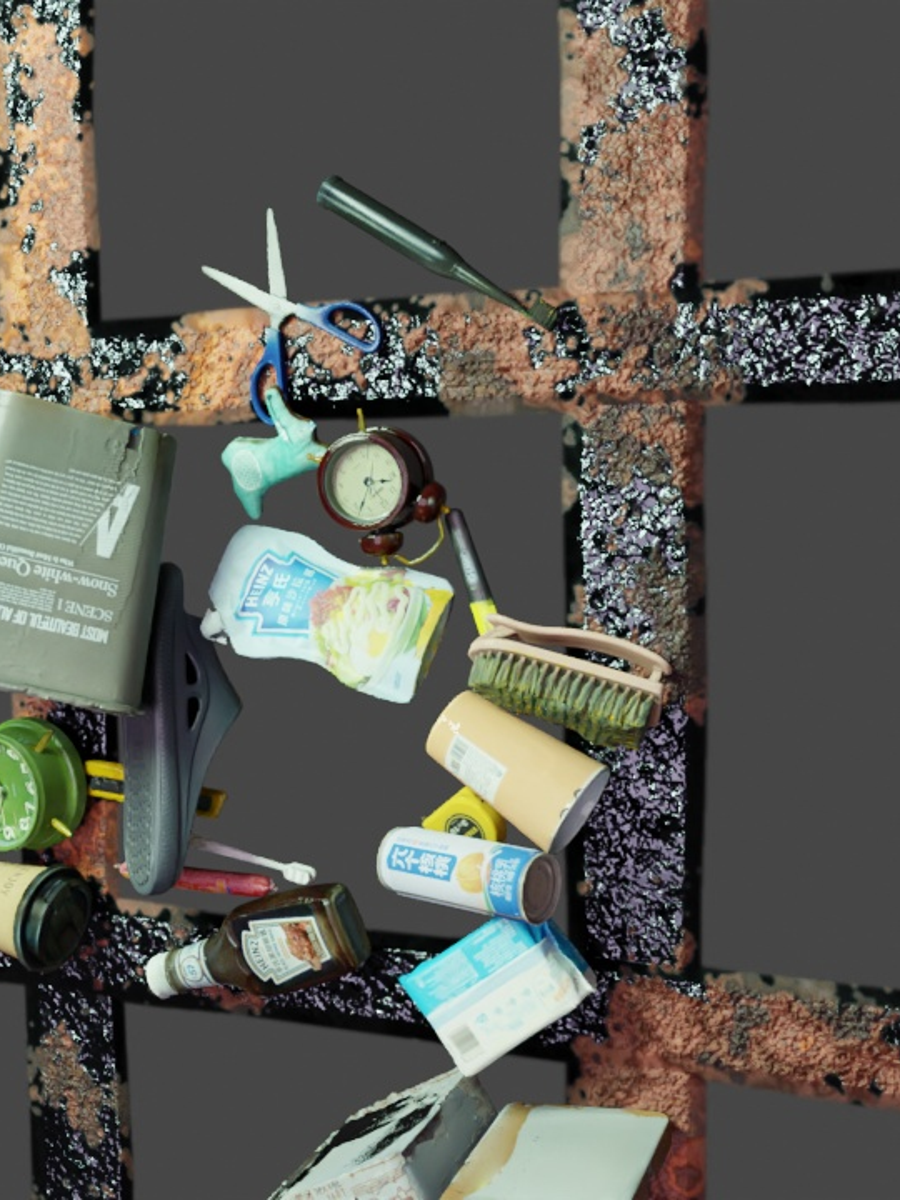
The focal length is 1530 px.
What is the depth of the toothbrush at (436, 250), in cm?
115.0
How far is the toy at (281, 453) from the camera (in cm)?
121.5
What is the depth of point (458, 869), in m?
1.111
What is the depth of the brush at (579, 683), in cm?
112.2
